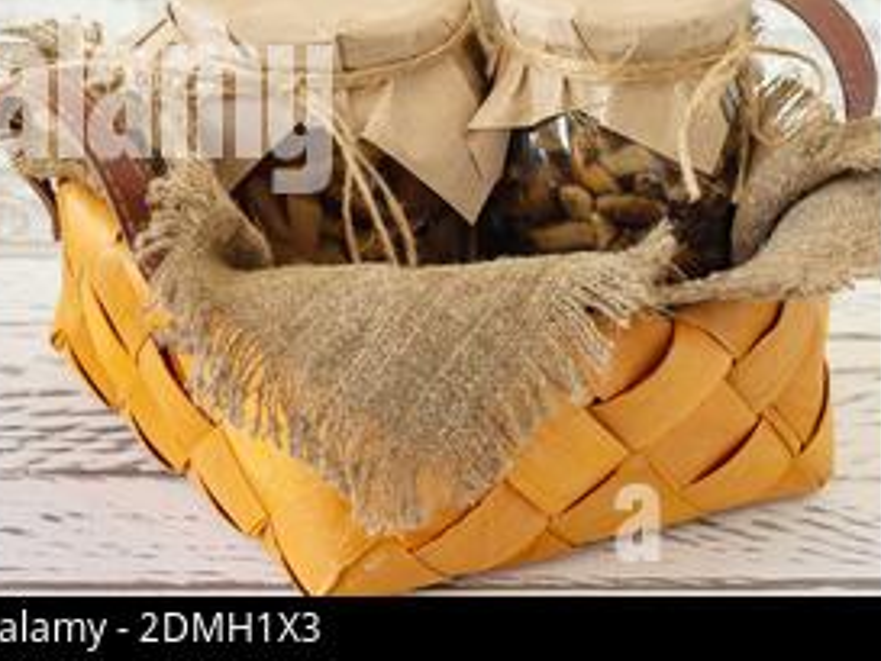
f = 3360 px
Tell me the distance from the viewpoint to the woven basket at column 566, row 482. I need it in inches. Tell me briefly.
The depth of the woven basket at column 566, row 482 is 42.1 inches.
